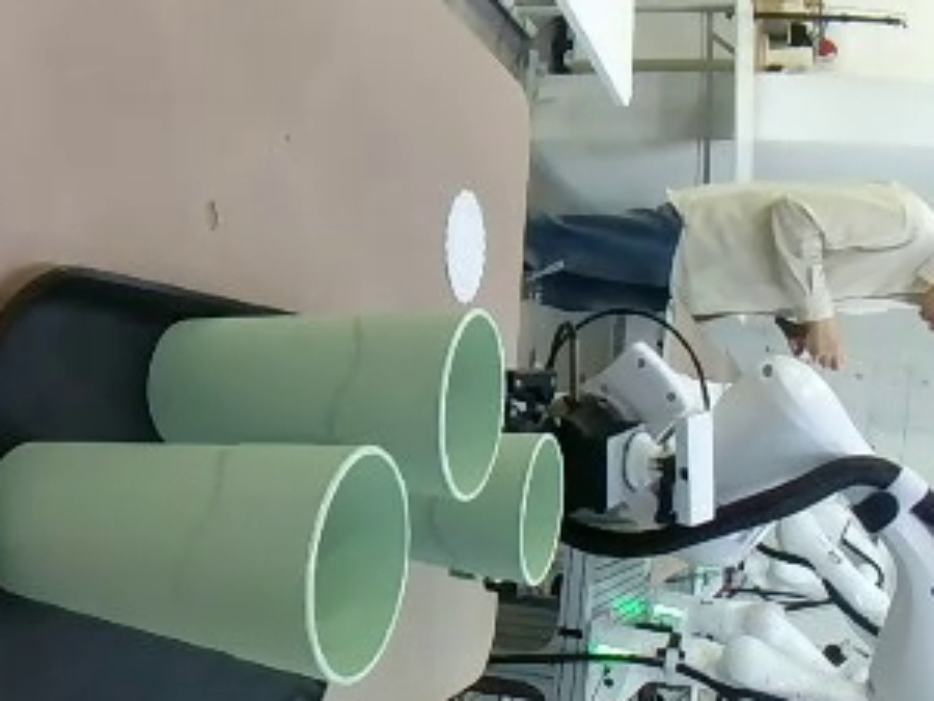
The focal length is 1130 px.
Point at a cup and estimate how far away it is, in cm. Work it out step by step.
Pixel: (250, 549)
Edge pixels: (194, 644), (197, 448)
Span in the image = √((197 - 194)² + (644 - 448)²) = 196 px
Actual span ≈ 7.1 cm
Depth = focal length · actual span / span in the image = 1130 · 7.1 / 196 = 40.9 cm
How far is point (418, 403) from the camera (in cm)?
46.9
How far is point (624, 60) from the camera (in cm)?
156.0
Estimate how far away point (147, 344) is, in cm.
53.7
